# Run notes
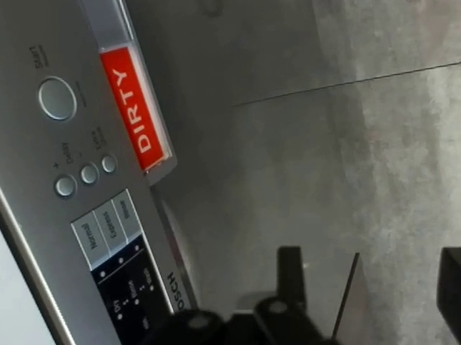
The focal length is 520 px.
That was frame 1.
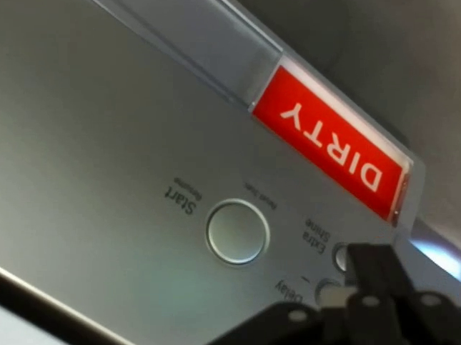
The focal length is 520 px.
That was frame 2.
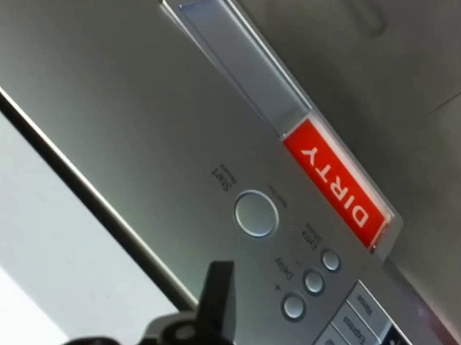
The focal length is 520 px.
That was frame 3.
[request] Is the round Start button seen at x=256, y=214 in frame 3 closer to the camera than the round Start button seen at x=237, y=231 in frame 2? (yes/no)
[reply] no
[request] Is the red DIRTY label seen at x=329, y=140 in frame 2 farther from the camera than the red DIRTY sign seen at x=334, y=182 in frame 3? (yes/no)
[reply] no
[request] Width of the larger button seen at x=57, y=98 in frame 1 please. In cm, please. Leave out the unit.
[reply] 1.9
